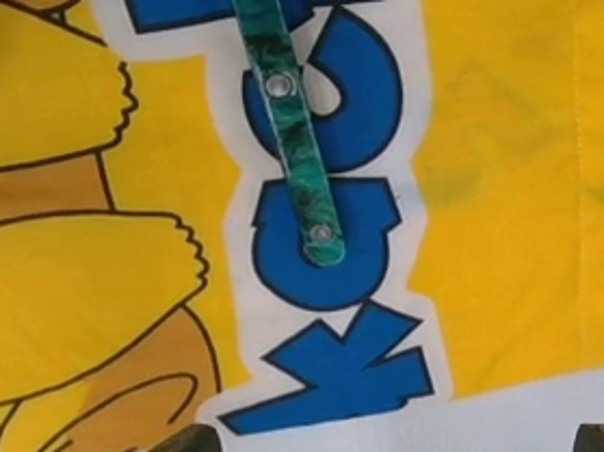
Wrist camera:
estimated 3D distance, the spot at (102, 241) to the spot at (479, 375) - 13 cm
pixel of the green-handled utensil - (278, 74)
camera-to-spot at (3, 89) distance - 24 cm
